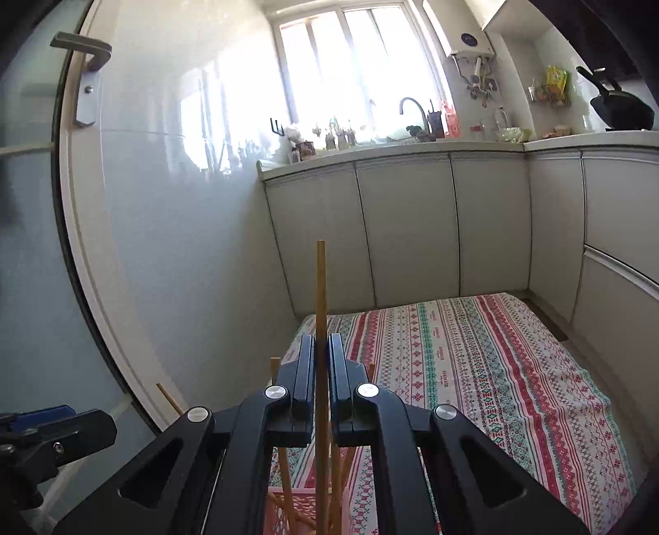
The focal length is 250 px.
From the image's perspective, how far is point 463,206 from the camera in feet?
2.98

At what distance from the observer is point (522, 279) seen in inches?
37.25

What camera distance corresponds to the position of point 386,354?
47.3 centimetres

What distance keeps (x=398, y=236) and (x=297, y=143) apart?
94.2 centimetres

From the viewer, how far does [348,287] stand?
1145 millimetres

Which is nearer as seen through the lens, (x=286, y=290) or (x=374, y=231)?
(x=374, y=231)

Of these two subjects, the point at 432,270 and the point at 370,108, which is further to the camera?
the point at 370,108

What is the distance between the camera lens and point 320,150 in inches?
58.57

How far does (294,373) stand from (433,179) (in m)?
1.03

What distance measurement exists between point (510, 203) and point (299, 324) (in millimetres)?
1182

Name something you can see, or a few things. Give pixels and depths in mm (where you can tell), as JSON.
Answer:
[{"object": "basket", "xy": [284, 514]}, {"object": "handle", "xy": [84, 74]}, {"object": "cloth-covered table", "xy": [473, 362], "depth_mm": 383}]

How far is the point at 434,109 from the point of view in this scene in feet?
4.09

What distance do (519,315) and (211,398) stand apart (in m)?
0.81

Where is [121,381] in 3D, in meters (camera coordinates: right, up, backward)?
(-0.280, -0.145, -0.248)

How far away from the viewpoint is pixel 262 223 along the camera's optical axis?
1017mm

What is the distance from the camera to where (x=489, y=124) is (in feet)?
3.45

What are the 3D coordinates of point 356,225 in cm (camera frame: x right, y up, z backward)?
(14.6, 21.7, -103.5)
